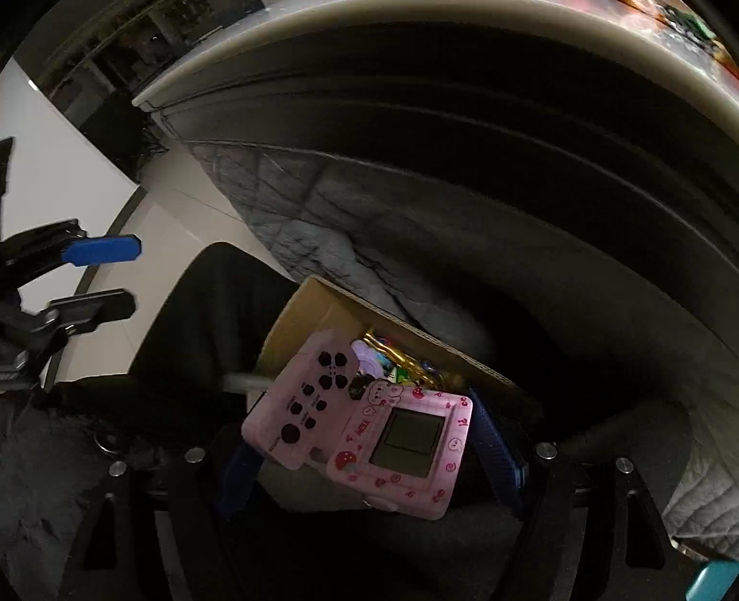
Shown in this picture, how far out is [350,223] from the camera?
222 mm

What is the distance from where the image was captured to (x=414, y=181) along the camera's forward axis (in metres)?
0.125

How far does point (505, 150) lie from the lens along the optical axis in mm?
77

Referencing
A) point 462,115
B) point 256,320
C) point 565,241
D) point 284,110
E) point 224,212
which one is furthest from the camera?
point 224,212

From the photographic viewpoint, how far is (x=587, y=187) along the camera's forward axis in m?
0.065

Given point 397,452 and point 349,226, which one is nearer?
point 397,452

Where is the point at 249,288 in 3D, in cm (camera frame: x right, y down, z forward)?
(-16.4, -1.8, 38.4)

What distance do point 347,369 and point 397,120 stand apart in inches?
3.58

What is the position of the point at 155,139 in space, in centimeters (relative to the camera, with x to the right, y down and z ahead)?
(-202.7, -156.7, 196.0)

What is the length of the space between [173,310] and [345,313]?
32.2 centimetres

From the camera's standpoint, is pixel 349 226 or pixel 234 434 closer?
pixel 234 434

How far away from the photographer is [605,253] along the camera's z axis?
0.082 metres

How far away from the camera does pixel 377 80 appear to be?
0.077m

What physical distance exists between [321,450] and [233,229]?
129.7 cm

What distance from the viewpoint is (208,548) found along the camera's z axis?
1.47 inches

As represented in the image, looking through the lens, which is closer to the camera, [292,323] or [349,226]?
[349,226]

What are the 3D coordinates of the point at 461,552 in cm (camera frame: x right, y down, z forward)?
(5.1, 13.9, 11.4)

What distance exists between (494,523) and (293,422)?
130 millimetres

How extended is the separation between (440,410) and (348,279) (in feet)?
0.948

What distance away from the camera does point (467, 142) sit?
84 mm

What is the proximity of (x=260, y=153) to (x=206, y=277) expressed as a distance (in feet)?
0.695

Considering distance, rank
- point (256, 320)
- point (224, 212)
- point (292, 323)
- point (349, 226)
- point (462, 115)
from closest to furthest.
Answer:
point (462, 115), point (349, 226), point (256, 320), point (292, 323), point (224, 212)

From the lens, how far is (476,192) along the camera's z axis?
0.346 ft
